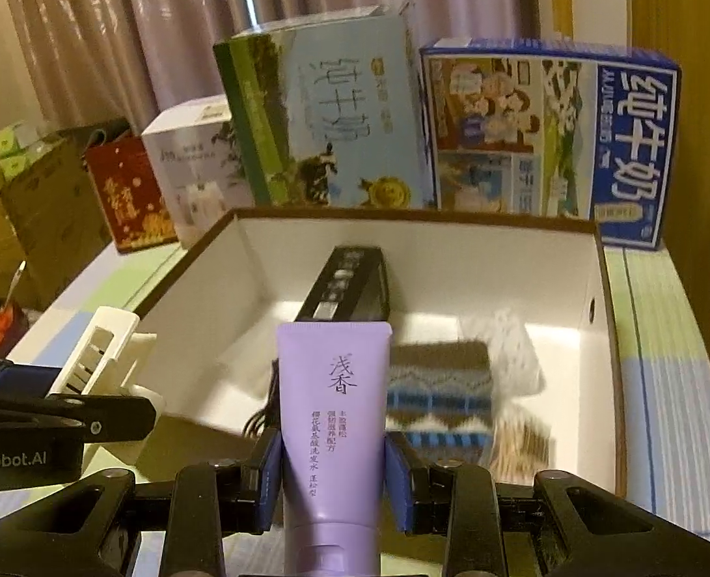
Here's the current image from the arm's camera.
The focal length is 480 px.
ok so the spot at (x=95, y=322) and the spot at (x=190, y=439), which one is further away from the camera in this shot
The spot at (x=190, y=439)
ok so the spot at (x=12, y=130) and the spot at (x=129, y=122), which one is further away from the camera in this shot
The spot at (x=129, y=122)
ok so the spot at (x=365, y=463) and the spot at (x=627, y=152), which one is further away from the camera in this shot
The spot at (x=627, y=152)
